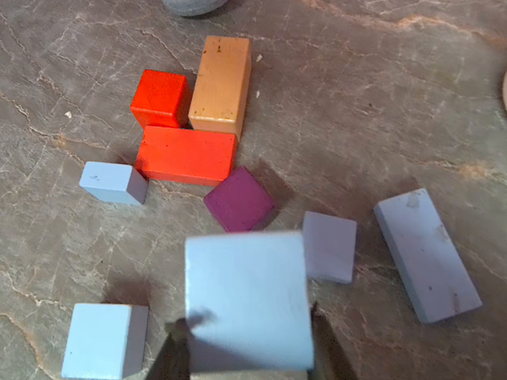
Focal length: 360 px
Q1. Determine the length of the yellow wooden brick at pixel (222, 79). Give it in cm. Round it. Tell me briefly.
A1. Approximately 6 cm.

Q2. Looking at the picture, what's the actual width of the light blue building block at pixel (439, 286)? Give it in cm. Round it. Tell me briefly.
A2. Looks like 3 cm.

Q3. The yellow wooden brick at pixel (222, 79) or the light blue building block at pixel (439, 286): which one is farther away from the camera? Tell me briefly.
A3. Looks like the yellow wooden brick.

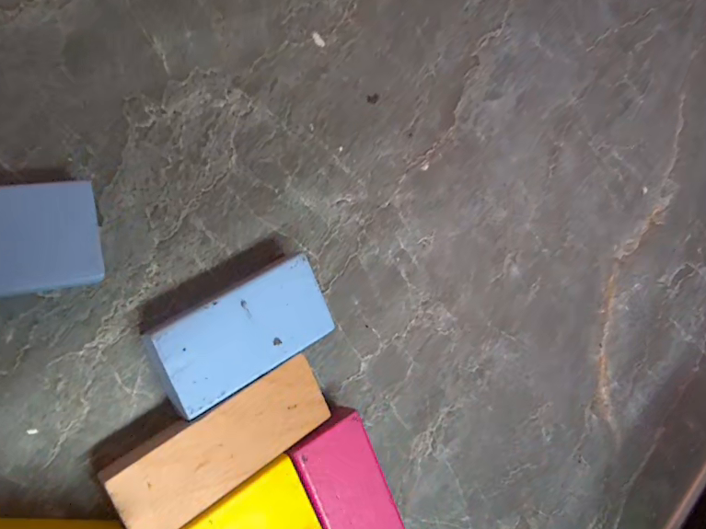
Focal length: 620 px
Q4. Determine the length of the blue brick at pixel (231, 340). Give it in cm. Round it. Tell me briefly.
A4. Approximately 6 cm.

Q5. Looking at the picture, what's the actual width of the blue brick at pixel (231, 340)? Give it in cm. Round it. Tell me briefly.
A5. Looks like 3 cm.

